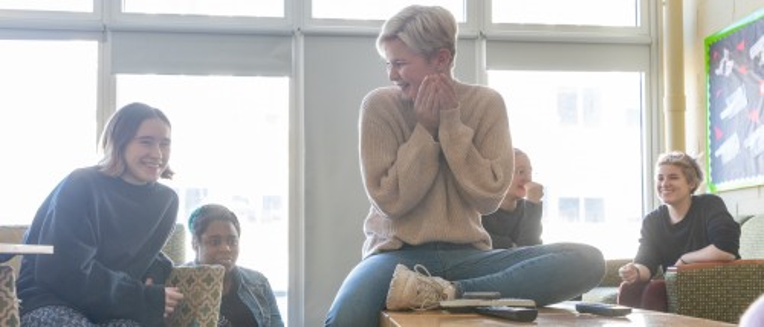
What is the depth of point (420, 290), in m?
1.77
